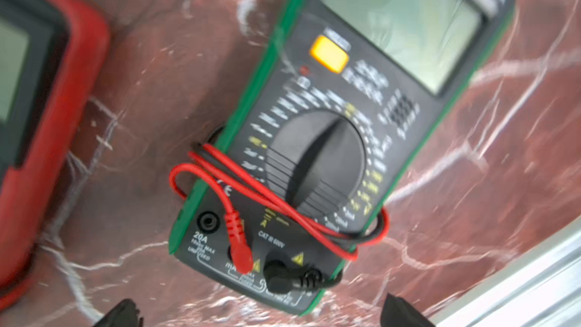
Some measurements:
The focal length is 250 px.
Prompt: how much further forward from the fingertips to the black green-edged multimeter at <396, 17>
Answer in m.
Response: 0.054 metres

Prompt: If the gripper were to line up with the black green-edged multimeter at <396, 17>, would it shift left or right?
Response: Right

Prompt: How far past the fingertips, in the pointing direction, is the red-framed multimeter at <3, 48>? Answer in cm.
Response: 3.8 centimetres

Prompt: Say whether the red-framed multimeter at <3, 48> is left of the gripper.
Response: Yes

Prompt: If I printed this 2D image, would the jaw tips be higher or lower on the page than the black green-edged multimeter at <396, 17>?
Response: Lower

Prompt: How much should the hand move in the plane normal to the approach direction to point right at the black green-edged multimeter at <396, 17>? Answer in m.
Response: Right by 0.054 metres and up by 0.092 metres

